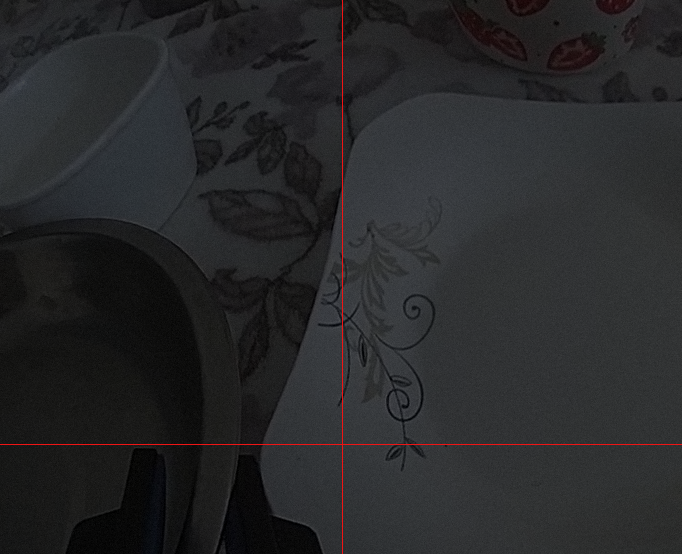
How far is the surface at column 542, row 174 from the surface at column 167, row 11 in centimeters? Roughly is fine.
30
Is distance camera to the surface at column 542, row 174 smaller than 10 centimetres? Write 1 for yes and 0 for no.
0
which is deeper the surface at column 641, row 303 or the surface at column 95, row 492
surface at column 641, row 303
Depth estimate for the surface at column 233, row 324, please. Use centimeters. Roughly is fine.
22
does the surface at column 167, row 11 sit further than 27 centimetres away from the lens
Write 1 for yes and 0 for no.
1
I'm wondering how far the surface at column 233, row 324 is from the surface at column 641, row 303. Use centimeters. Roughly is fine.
14
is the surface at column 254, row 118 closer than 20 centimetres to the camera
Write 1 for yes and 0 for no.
0
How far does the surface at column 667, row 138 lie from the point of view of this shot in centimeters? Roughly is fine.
19
